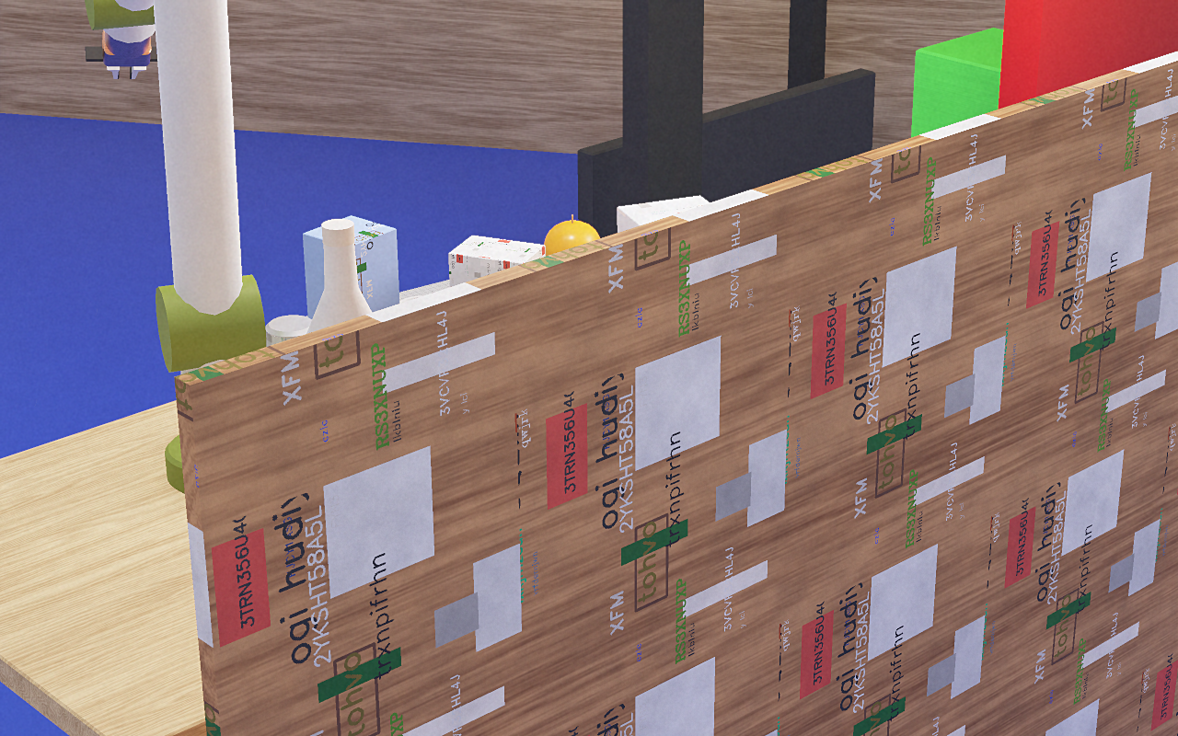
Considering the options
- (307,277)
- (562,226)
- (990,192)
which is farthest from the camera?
(562,226)

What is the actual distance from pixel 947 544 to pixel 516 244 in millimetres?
564

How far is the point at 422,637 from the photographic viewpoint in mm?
1726

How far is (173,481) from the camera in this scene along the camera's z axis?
2197 mm

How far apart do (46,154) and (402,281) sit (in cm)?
127.3

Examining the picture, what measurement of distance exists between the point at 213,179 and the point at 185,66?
116 mm

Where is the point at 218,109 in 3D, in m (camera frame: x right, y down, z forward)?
(-0.343, -0.239, 2.032)

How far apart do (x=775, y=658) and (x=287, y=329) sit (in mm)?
602

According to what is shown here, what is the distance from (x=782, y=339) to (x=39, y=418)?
230.5 centimetres

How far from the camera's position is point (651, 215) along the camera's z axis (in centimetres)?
272.5

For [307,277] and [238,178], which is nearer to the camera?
[307,277]

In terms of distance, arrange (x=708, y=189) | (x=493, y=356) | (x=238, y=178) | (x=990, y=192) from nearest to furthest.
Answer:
(x=493, y=356), (x=990, y=192), (x=708, y=189), (x=238, y=178)

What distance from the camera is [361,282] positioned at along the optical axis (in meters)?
2.305

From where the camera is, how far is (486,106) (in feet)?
17.389

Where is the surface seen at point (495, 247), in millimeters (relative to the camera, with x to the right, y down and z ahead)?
(-101, -131, 2366)

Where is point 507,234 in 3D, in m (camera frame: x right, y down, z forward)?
(-0.177, -0.292, 4.777)

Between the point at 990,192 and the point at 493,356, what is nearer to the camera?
the point at 493,356

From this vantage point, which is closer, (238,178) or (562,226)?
(562,226)

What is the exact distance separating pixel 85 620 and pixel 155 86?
12.170 feet

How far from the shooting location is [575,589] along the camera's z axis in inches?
72.20

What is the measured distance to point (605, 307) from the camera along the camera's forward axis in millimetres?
1758

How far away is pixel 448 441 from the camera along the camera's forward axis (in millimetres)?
1683

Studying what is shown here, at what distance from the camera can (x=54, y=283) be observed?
452.4cm
